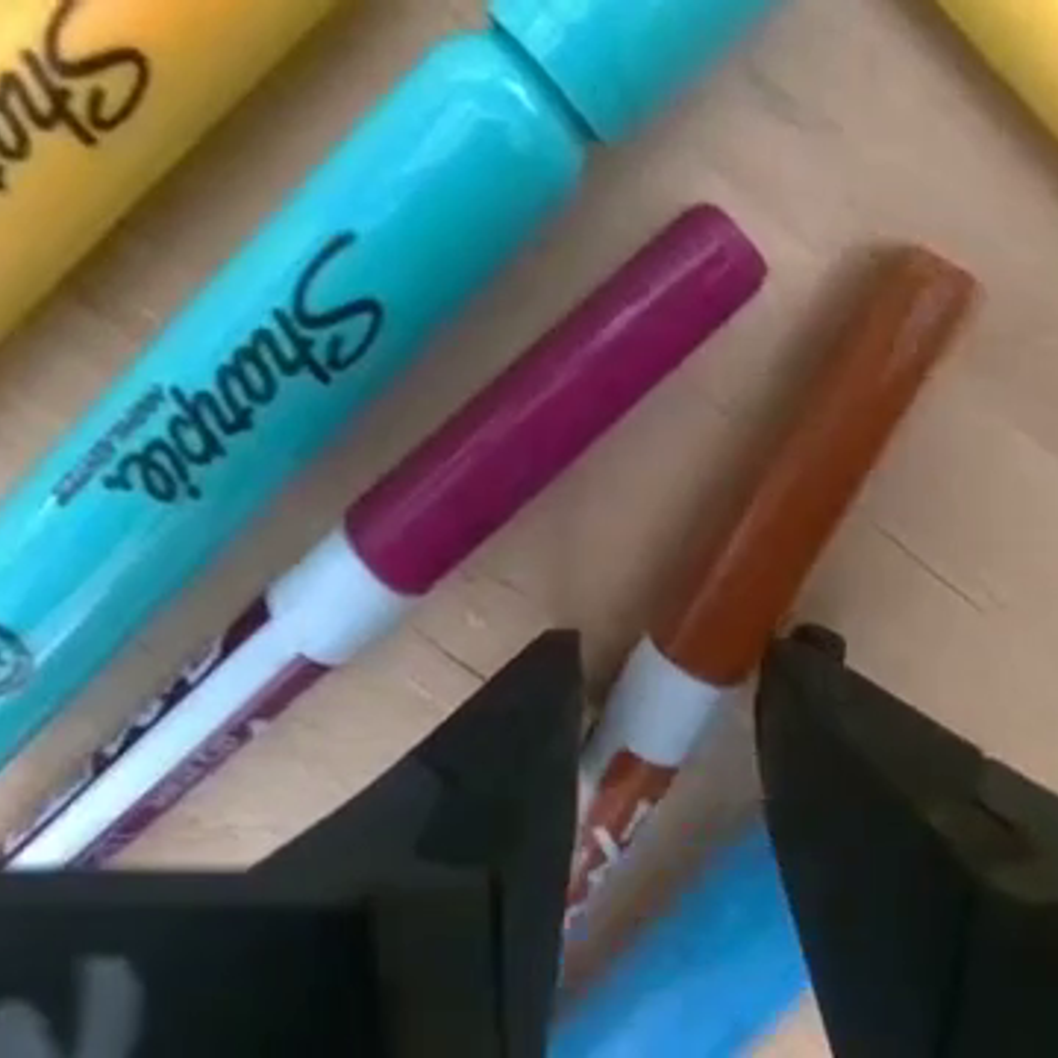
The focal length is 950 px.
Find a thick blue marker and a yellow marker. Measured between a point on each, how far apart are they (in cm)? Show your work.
Thick blue marker: at (433, 192), depth ≈ 8.0 cm
Yellow marker: at (63, 98), depth ≈ 7.3 cm
Gap across the image ≈ 2.8 cm
Depth gap = 8.0 - 7.3 = 0.7 cm
Straight-line distance = sqrt(gap across the image^2 + depth gap^2) = sqrt(2.8^2 + 0.7^2) = 2.9 cm
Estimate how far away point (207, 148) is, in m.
0.09
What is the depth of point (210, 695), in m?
0.10
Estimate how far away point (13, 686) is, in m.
0.09
